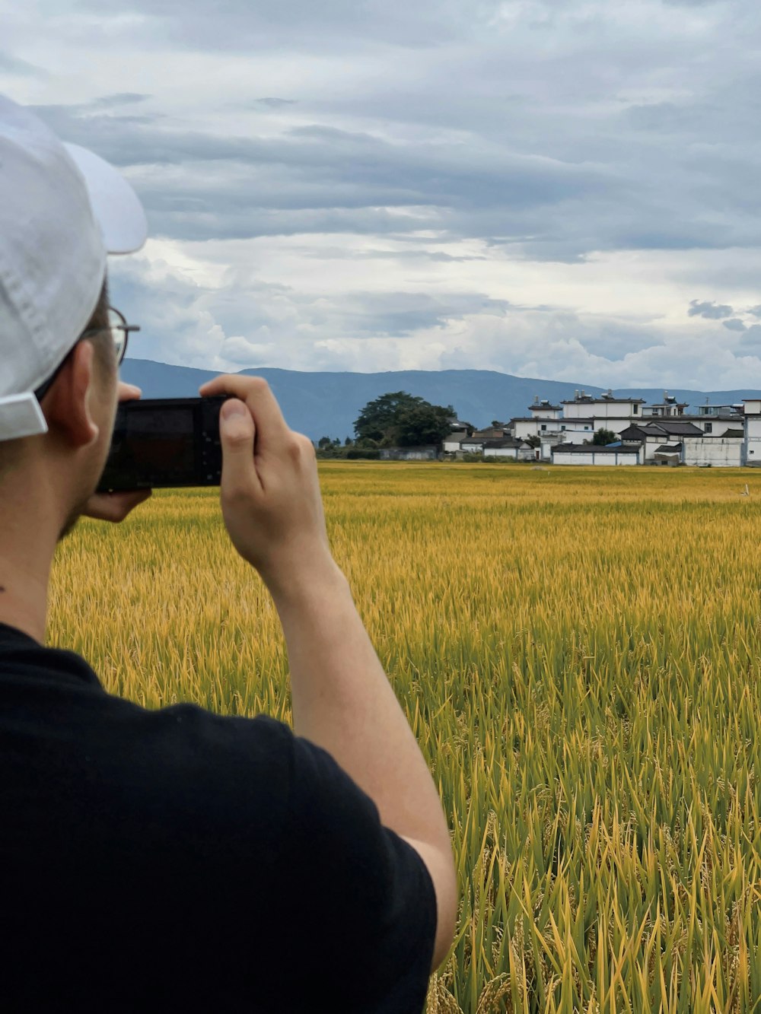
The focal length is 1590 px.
Work out how far the eyeglasses at <116, 335> is from the camera at <164, 444>.
=> roughly 19.6 cm
Find the depth of the eyeglasses.
=> roughly 103.9 cm
The camera: how wide?
=> roughly 9.4 cm
